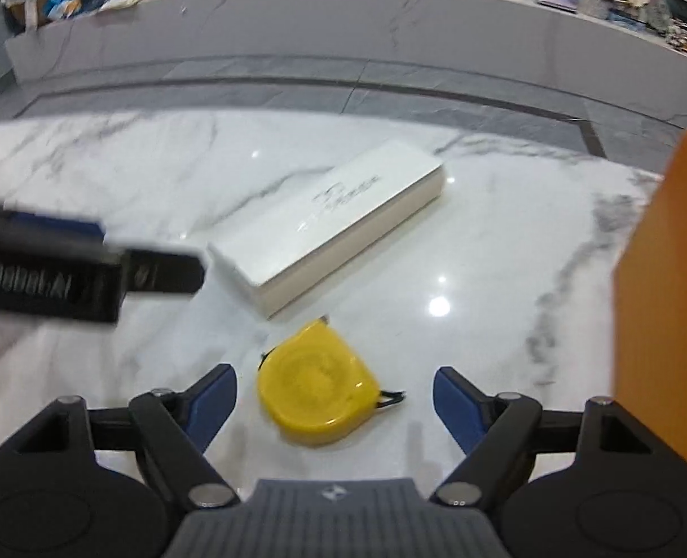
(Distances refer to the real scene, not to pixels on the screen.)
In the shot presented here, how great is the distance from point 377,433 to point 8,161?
50.0 centimetres

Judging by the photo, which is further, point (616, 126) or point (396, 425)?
point (616, 126)

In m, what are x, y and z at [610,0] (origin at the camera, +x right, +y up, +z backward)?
(0.937, 0.968, -1.015)

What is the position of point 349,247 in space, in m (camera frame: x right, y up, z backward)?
(0.003, 0.018, -0.247)

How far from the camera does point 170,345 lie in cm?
22.2

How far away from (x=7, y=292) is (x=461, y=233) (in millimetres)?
250

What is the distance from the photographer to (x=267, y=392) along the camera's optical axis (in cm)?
18.4

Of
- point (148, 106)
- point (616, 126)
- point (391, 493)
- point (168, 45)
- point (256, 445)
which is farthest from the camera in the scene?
point (168, 45)

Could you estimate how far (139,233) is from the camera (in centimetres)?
28.0

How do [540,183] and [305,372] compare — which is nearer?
[305,372]

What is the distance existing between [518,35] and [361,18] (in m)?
0.533

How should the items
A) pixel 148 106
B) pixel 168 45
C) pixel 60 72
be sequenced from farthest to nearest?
pixel 60 72, pixel 168 45, pixel 148 106

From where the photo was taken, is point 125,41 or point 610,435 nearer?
point 610,435

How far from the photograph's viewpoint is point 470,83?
49.64 inches

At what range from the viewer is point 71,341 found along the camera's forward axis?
22.2 centimetres

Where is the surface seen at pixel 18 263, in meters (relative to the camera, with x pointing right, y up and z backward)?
(-0.083, 0.004, -0.085)

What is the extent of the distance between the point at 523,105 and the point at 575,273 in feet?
3.774

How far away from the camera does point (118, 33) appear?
141.7 centimetres

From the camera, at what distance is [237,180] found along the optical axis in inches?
12.25

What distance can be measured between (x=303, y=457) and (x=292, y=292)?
0.090 meters

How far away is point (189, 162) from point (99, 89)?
1566 mm

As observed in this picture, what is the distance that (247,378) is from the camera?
210mm

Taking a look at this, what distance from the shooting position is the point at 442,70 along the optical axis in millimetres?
1319
